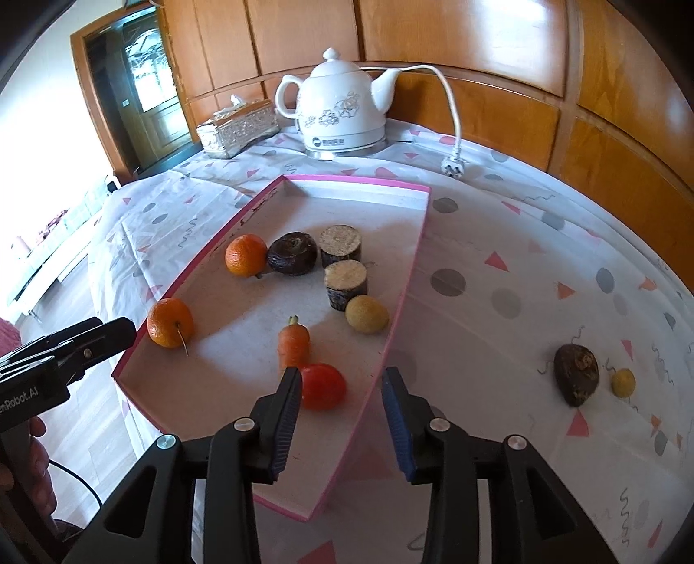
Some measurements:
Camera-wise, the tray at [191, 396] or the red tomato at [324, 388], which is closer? the red tomato
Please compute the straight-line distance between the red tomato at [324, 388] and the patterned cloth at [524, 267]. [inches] approx. 8.6 in
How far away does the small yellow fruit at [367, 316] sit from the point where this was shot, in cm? approx. 17.1 cm
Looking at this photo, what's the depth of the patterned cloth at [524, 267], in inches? approx. 8.5 in
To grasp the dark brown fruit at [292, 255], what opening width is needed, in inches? approx. 1.7 in
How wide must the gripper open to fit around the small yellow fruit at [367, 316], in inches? approx. 1.1 in
